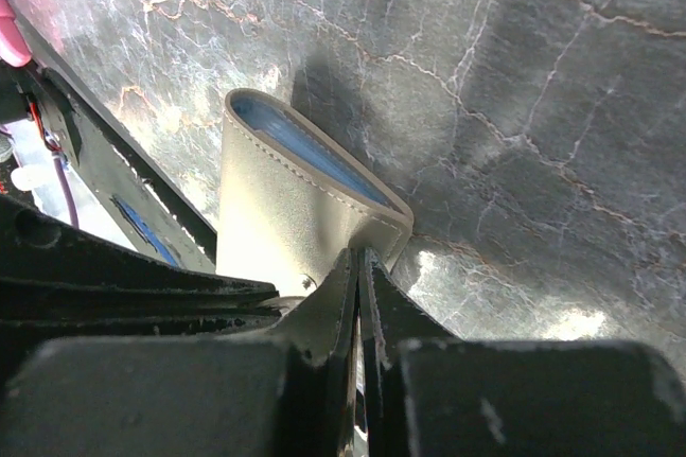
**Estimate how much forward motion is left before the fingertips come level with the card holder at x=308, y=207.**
12 mm

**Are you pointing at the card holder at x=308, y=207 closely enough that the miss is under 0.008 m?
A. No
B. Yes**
A

